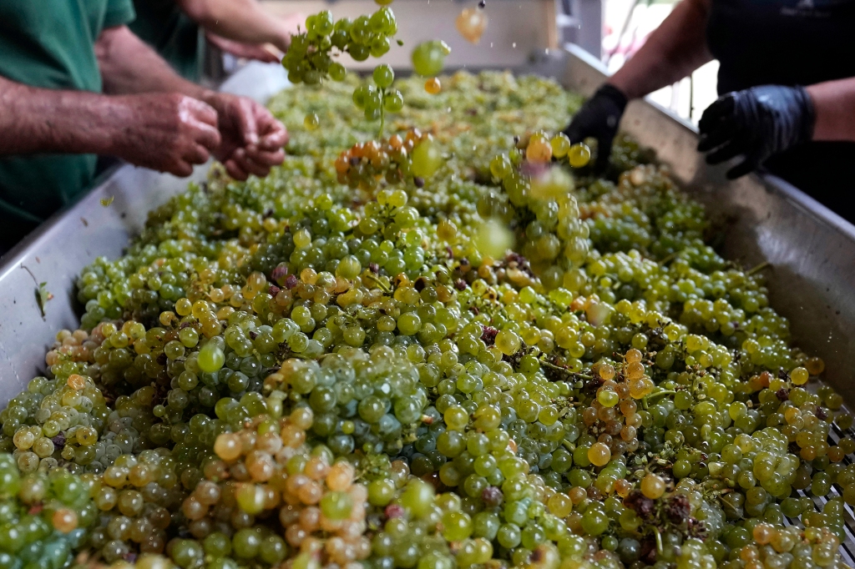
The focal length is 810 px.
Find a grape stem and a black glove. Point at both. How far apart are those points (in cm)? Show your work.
Grape stem: pixel (564, 370), depth ≈ 78.4 cm
Black glove: pixel (756, 125), depth ≈ 107.1 cm
Difference in the image plane ≈ 42.2 cm
Depth difference = 107.1 - 78.4 = 28.7 cm
Total distance = √(difference in the image plane² + depth difference²) = √(42.2² + 28.7²) = 51.0 cm
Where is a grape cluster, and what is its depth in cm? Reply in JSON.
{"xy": [340, 37], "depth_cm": 79.1}
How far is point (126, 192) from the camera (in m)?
1.120
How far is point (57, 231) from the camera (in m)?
0.961
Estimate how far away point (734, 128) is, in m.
1.095
